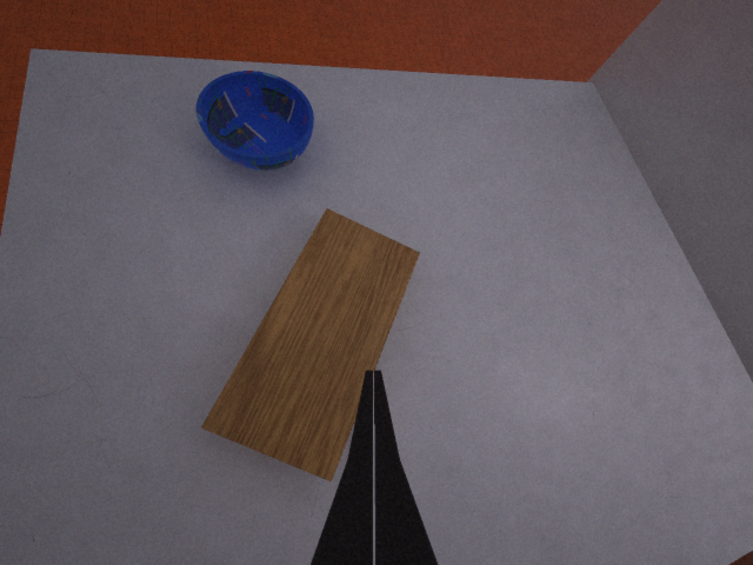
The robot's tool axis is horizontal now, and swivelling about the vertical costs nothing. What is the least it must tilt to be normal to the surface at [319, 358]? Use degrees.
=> 90 deg
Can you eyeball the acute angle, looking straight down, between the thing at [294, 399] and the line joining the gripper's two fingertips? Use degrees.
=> 67 deg
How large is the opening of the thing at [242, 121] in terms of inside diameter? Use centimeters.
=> 11.3 cm
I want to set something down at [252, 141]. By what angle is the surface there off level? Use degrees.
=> 0 deg
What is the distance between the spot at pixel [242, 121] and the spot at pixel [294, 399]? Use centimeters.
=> 33.3 cm
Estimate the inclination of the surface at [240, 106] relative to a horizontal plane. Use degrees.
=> 57 deg
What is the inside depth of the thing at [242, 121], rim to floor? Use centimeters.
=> 3.8 cm
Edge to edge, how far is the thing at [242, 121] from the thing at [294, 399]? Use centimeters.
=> 7.2 cm
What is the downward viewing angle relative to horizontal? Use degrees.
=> 68 deg
